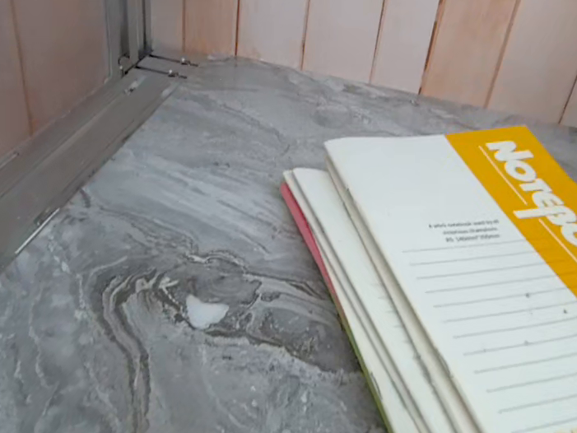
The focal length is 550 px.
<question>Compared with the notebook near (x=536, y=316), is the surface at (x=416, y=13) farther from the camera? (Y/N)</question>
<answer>Y.</answer>
